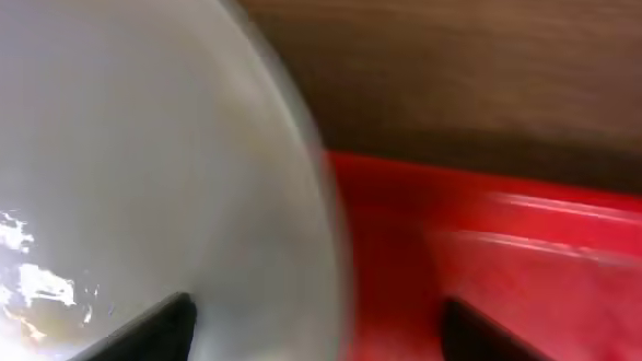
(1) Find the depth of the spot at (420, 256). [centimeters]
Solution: Somewhere near 10.2 centimeters.
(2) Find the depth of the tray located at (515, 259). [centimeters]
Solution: Somewhere near 9.9 centimeters.
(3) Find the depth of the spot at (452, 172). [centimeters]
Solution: Somewhere near 9.0 centimeters.
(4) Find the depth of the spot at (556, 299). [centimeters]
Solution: Somewhere near 9.8 centimeters.
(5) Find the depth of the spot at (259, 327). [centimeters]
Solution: Somewhere near 10.0 centimeters.
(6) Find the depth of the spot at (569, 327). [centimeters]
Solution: Somewhere near 9.8 centimeters.
